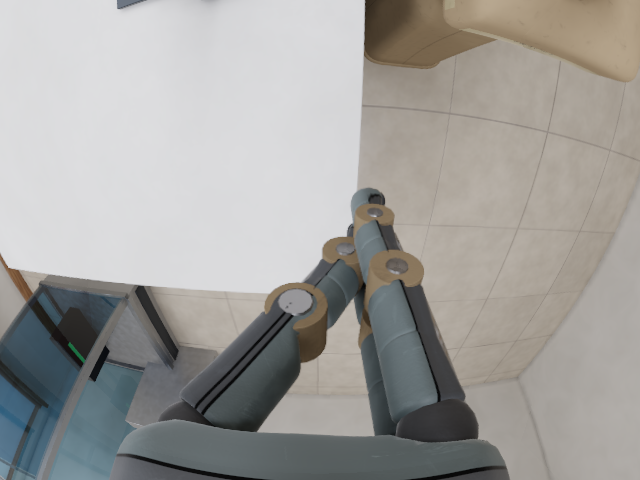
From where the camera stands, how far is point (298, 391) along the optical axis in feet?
8.673

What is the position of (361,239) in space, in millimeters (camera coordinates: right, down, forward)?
(13, 0, 91)

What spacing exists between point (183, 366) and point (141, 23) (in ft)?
7.892

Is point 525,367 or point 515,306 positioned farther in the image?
point 525,367

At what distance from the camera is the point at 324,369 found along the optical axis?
2.368m

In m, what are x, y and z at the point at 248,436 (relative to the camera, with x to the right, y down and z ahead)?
(-0.012, 0.033, 0.041)

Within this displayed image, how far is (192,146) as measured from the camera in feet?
1.457

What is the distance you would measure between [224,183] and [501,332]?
2.487 metres

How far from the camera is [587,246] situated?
156.2cm

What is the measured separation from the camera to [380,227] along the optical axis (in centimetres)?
9.1

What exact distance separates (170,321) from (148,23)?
221.1 centimetres

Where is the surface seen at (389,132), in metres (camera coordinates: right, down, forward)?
(0.309, -0.478, 1.240)

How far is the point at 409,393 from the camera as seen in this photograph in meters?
0.048

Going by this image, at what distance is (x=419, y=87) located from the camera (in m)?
1.112

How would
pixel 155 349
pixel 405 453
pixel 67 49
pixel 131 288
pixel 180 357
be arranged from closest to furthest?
1. pixel 405 453
2. pixel 67 49
3. pixel 131 288
4. pixel 155 349
5. pixel 180 357

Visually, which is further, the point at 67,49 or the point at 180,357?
the point at 180,357

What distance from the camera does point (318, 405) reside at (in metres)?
2.571

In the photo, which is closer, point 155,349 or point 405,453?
point 405,453

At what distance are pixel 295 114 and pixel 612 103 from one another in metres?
1.907

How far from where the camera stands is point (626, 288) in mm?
1329

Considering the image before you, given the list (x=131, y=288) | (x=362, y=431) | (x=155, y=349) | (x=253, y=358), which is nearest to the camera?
(x=253, y=358)

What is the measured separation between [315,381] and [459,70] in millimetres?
2578

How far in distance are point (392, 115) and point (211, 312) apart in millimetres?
1709
